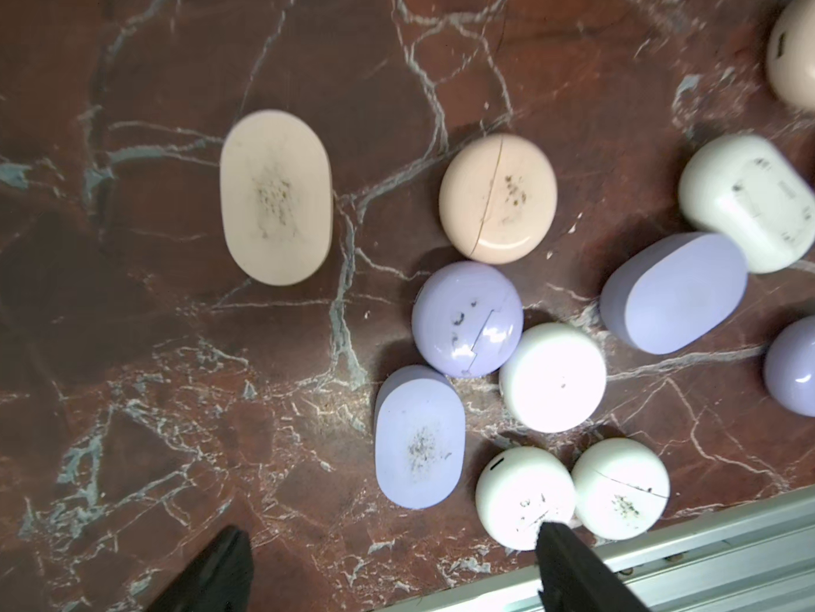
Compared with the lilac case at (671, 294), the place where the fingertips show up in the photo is lower.
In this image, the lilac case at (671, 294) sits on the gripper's right.
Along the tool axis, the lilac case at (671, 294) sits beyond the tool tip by 9.4 cm.
